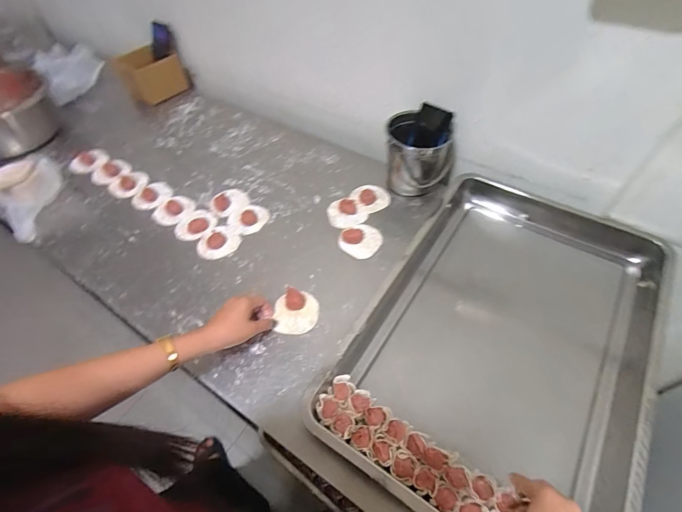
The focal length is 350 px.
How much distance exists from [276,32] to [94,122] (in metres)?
0.641

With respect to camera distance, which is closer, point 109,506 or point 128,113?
point 109,506

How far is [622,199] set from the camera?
2.075 feet

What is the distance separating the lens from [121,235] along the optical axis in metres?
0.737

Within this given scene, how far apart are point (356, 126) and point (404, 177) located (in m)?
0.279

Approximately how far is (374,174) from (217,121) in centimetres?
49.6

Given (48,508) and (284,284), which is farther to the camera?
(284,284)

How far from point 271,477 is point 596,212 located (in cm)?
117.0

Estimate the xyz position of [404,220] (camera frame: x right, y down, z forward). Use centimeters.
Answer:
(13.2, -7.3, 73.6)

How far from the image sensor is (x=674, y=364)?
2.485 ft

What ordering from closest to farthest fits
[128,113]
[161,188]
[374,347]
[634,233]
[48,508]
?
[48,508] < [374,347] < [634,233] < [161,188] < [128,113]

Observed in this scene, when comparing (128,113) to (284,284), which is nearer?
(284,284)

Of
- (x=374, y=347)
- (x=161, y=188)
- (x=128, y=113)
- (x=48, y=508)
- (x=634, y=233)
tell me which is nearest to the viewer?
(x=48, y=508)

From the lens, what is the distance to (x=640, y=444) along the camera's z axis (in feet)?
1.448

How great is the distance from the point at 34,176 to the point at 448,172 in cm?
89.9

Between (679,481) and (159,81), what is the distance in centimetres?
144.6

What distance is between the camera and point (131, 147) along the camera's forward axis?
37.17 inches

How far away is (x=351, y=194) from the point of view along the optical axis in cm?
77.2

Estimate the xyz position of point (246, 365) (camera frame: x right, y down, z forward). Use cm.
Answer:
(-15.0, 17.3, 56.1)

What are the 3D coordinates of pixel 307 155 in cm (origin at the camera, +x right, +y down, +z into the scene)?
(-8.2, -24.8, 87.6)

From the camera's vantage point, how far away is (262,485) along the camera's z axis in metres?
1.131

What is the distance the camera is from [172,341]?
0.479 metres

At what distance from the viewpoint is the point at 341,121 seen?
0.954m
